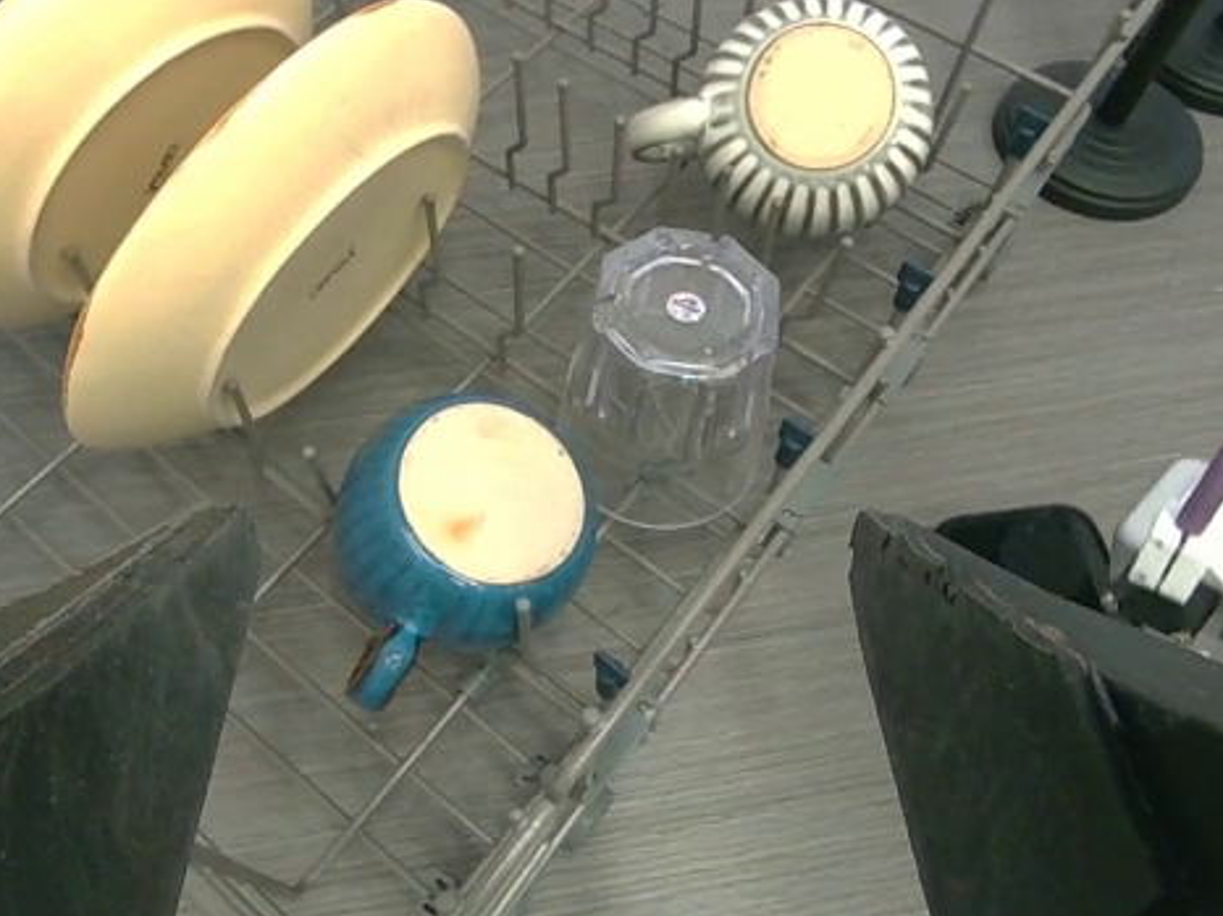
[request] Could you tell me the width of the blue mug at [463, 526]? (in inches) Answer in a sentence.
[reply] The real-world width of the blue mug at [463, 526] is close to 3.3 in.
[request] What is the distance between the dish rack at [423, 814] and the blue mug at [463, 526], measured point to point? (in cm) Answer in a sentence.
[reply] Between the dish rack at [423, 814] and the blue mug at [463, 526], the distance is 13.4 cm.
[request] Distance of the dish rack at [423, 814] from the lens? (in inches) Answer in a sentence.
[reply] Seen from the camera, the dish rack at [423, 814] lies at a depth of 15.0 in.
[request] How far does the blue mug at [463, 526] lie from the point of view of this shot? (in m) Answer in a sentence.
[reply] In camera coordinates, the blue mug at [463, 526] has a depth of 0.314 m.
